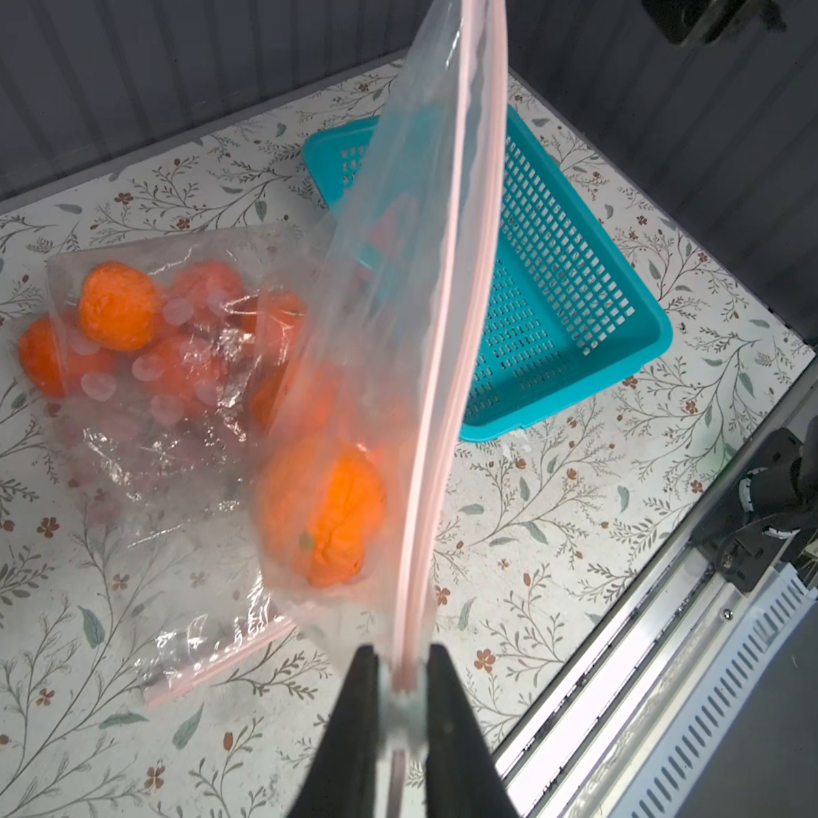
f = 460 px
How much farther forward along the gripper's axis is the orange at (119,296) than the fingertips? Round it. 12 inches
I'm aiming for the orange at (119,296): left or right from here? Left
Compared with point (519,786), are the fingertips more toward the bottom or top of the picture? Top
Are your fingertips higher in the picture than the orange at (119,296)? No
